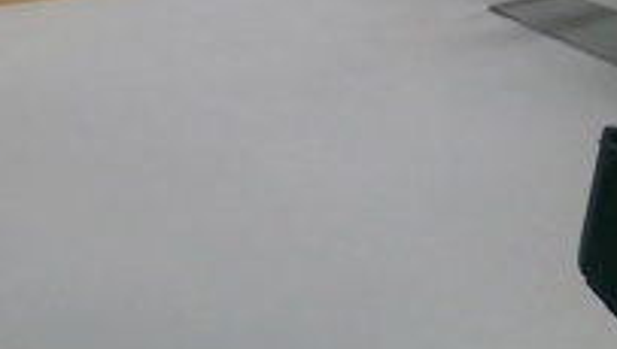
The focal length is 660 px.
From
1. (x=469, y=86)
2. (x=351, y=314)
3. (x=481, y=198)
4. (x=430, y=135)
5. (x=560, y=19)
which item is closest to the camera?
(x=351, y=314)

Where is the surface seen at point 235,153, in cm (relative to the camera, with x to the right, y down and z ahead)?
(-3.3, -1.0, 29.1)

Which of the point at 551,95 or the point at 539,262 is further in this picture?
the point at 551,95

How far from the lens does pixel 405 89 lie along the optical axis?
1.208 feet

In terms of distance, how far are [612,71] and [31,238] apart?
35.6 cm

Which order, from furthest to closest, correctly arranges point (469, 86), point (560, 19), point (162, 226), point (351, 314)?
point (560, 19), point (469, 86), point (162, 226), point (351, 314)

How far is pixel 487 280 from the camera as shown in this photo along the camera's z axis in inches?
9.82

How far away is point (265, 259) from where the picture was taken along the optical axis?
238mm

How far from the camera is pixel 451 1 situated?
502 millimetres

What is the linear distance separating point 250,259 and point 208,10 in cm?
24.0

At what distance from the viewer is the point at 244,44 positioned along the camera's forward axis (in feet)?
1.27

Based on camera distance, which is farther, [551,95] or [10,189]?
[551,95]

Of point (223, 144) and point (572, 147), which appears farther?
point (572, 147)

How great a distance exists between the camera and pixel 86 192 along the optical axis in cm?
25.2

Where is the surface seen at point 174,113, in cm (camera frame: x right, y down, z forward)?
(-6.5, -2.9, 31.1)

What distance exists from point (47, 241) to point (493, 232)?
17.0cm

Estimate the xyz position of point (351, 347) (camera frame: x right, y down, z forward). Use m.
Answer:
(0.012, 0.053, 0.213)

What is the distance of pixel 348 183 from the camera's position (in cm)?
28.5

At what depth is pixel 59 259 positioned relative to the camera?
22.0 cm

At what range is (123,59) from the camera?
35.2cm

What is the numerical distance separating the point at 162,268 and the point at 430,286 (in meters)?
0.09

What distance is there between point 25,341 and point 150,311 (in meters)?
0.04

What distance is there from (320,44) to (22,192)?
0.21 meters
